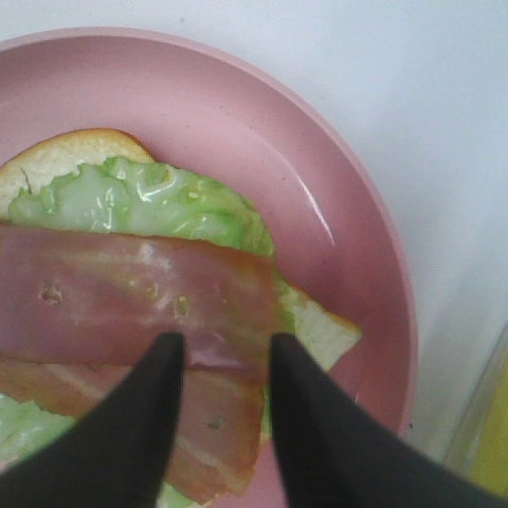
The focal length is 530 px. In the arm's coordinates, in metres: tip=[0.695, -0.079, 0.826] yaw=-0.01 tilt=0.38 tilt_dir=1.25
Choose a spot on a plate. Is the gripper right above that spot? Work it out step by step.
Plate: at (212, 115)
Where the gripper would land: (208, 333)
Offset right in the picture: about 0.005 m
Offset up in the picture: about 0.077 m
Picture right, in the arm's axes = (cos(yaw), sin(yaw)) = (cos(-0.01), sin(-0.01)) = (1.000, -0.010)
Picture up, in the arm's axes = (-sin(yaw), cos(yaw)) = (0.010, 1.000)
Move = offset right * picture right + offset up * picture up = 0.005 * (1.000, -0.010) + 0.077 * (0.010, 1.000) = (0.006, 0.077) m
Target = tip + move = (0.695, -0.079) + (0.006, 0.077) = (0.701, -0.002) m
Length of the move = sqrt(0.006^2 + 0.077^2) = 0.077 m
Lined up (within 0.02 m)? 0.077 >= 0.02, so no
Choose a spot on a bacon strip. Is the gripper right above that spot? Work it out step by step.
Bacon strip: at (214, 455)
Where the gripper would land: (208, 333)
Offset right in the picture: about 0.003 m
Offset up in the picture: about -0.041 m
Picture right, in the arm's axes = (cos(yaw), sin(yaw)) = (cos(-0.01), sin(-0.01)) = (1.000, -0.010)
Picture up, in the arm's axes = (-sin(yaw), cos(yaw)) = (0.010, 1.000)
Move = offset right * picture right + offset up * picture up = 0.003 * (1.000, -0.010) + (-0.041) * (0.010, 1.000) = (0.003, -0.041) m
Target = tip + move = (0.695, -0.079) + (0.003, -0.041) = (0.698, -0.120) m
Length of the move = sqrt(0.003^2 + (-0.041)^2) = 0.041 m
Lined up (within 0.02 m)? 0.041 >= 0.02, so no
